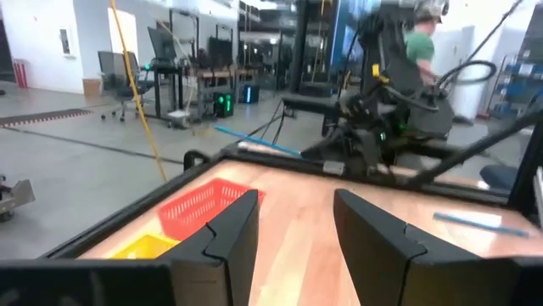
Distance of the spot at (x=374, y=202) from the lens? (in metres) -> Close to 0.599 m.
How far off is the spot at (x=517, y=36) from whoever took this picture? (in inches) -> That's 178.1 in.
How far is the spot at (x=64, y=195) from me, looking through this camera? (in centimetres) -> 223.4 cm from the camera.
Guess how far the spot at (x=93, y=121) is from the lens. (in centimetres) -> I'd say 444.7 cm.
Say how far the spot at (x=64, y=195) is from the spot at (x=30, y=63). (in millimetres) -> 4998 mm or so.
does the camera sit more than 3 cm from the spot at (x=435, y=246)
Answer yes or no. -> Yes
